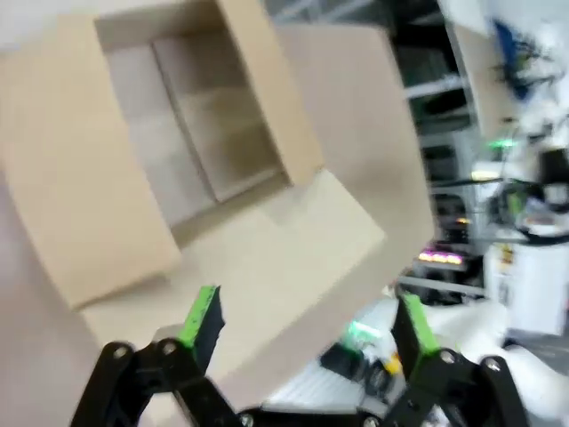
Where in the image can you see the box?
(196, 124)

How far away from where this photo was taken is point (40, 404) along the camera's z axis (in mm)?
266

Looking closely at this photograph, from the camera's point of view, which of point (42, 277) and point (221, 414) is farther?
point (42, 277)

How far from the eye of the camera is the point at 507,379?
74 mm

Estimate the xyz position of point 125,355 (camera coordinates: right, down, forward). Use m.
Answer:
(-0.051, 0.039, 0.085)

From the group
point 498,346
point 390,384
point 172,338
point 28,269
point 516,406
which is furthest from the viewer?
point 390,384

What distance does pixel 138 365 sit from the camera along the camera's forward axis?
8.8 centimetres

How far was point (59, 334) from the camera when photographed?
0.297 m

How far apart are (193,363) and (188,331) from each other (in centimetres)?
1.9

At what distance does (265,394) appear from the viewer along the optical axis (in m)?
0.467

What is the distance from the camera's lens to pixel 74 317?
12.25 inches

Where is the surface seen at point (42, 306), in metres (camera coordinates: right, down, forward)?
(-0.291, 0.091, 0.289)

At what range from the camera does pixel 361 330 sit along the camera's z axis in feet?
2.120

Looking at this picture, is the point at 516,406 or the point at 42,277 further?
the point at 42,277

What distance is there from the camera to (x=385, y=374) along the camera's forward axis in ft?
2.338

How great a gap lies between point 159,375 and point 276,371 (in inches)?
16.95
